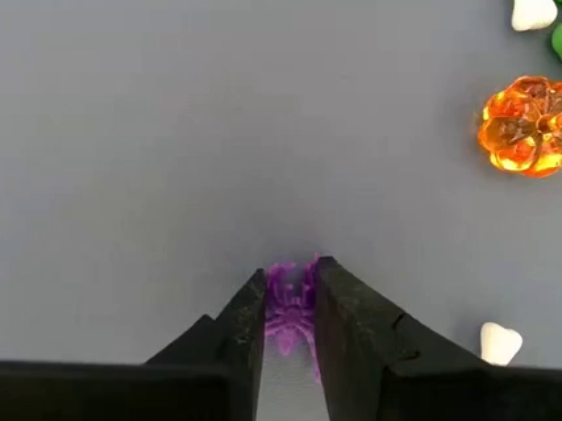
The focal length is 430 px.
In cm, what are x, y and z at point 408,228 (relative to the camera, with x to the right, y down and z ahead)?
(3.1, 0.4, 10.9)

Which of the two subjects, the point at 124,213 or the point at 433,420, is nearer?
the point at 433,420

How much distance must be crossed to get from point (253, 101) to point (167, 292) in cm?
5.1

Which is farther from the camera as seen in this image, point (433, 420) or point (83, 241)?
point (83, 241)

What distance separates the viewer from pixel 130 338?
10.4 cm

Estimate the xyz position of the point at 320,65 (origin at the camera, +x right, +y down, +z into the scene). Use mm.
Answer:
(9, -35, 104)

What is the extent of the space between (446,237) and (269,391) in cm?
5.9

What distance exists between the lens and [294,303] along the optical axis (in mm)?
105

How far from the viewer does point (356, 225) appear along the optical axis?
0.108 meters

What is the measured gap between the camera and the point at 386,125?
0.107 metres

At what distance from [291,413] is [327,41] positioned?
0.093 meters

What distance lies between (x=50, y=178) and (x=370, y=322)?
0.080 m

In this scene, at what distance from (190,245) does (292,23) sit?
0.059 meters

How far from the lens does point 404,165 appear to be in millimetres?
108

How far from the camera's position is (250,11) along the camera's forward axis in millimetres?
101

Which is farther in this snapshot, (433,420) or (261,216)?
(261,216)

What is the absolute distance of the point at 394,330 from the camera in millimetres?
71

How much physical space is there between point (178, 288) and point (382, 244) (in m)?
0.052

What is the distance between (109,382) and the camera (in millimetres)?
34

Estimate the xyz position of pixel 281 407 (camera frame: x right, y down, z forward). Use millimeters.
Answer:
(0, 50, 109)

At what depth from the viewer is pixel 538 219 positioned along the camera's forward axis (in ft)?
0.369
